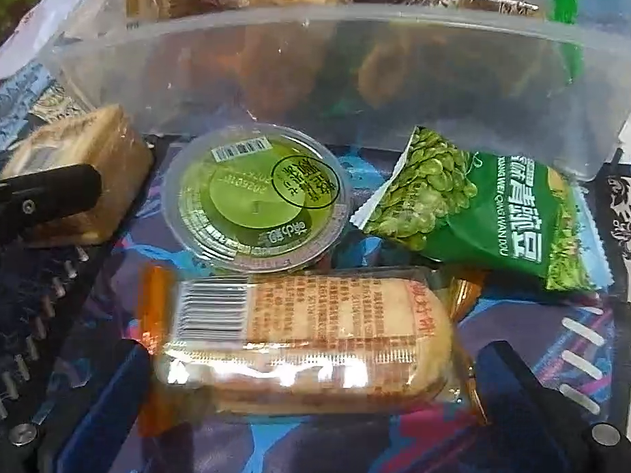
In reality, the green jelly cup is 58 mm wide.
The scene depth at the green jelly cup is 123 mm.
The estimated distance from the green packet at (453, 205) to the green jelly cup at (256, 199) is 57 mm.
The green packet sits 114 mm from the camera.
